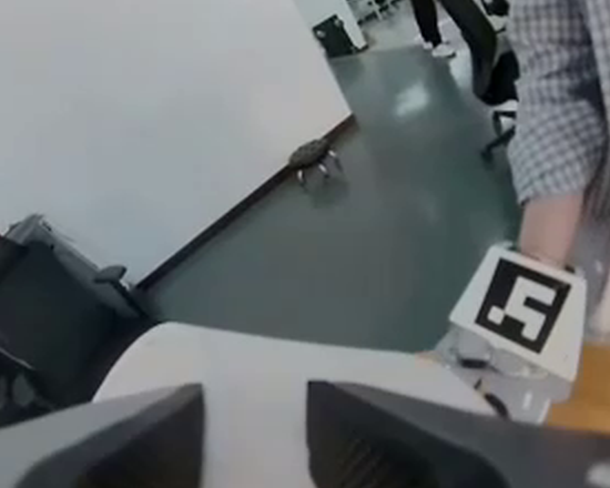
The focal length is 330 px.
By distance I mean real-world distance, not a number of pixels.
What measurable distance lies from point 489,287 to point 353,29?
15.352 feet

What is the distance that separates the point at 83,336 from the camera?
4.407ft

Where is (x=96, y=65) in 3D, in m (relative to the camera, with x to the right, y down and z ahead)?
(-1.208, -1.073, 1.577)

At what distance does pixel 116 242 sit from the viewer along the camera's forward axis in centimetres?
201.6

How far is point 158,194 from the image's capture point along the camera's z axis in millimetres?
2068

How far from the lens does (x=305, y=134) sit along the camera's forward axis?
250.2 cm

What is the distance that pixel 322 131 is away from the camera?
257.5 centimetres

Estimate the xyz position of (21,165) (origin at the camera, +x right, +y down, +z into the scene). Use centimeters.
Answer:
(-167.1, -46.2, 151.2)

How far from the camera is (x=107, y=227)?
194.3 cm

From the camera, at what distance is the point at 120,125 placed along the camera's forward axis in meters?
1.78

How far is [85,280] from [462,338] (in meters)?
1.65

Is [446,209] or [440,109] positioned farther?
[440,109]

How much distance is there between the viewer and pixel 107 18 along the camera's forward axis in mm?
1512

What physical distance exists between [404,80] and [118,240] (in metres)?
2.81

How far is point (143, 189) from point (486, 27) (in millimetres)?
2063

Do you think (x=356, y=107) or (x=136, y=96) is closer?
(x=136, y=96)

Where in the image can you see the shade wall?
[273, 391]

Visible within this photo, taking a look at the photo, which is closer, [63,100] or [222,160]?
[63,100]
